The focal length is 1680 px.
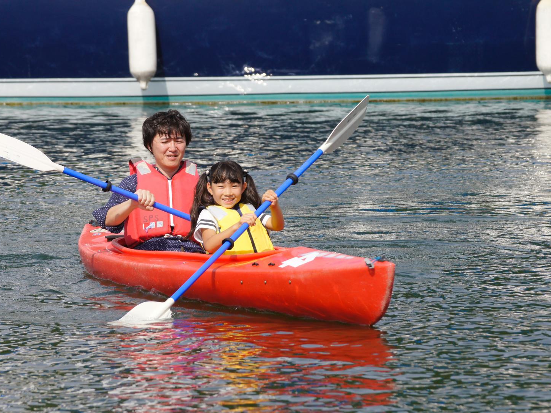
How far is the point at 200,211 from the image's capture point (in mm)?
8974

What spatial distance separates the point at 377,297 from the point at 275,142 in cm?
1301

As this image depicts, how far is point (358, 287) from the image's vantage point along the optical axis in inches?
290

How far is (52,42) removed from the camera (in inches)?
1179

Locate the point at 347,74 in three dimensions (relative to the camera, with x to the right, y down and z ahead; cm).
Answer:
(127, -231, 2937)

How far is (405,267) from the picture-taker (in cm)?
947

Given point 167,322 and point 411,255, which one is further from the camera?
point 411,255

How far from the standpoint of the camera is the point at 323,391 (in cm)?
609

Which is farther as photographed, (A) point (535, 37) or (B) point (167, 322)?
(A) point (535, 37)

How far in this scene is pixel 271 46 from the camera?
29.2 meters

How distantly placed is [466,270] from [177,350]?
2.61 meters

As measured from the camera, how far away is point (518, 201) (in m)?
12.8

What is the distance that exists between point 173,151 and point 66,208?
14.1 feet

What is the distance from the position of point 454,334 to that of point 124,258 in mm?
2737

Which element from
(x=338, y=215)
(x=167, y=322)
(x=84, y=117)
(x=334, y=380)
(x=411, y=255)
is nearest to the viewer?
(x=334, y=380)

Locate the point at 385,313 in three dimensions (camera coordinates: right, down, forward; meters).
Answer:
(0.51, 0.50, 7.79)

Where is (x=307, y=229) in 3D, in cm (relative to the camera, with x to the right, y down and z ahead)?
(23, 16, 1165)

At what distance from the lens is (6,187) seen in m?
15.1

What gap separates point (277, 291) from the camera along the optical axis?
26.0 ft

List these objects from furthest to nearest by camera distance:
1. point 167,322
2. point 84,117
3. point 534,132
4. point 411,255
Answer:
point 84,117
point 534,132
point 411,255
point 167,322

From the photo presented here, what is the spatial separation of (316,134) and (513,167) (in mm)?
5846

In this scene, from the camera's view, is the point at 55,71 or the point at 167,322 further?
the point at 55,71

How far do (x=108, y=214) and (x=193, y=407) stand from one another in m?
3.61
